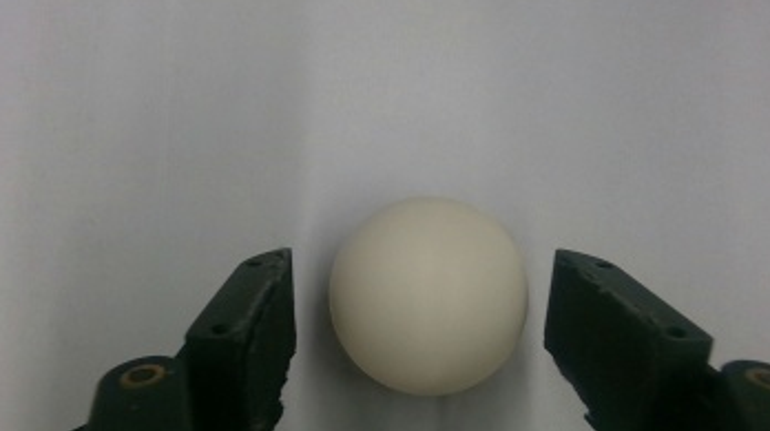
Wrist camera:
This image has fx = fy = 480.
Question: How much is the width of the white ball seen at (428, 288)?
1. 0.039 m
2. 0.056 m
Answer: 1

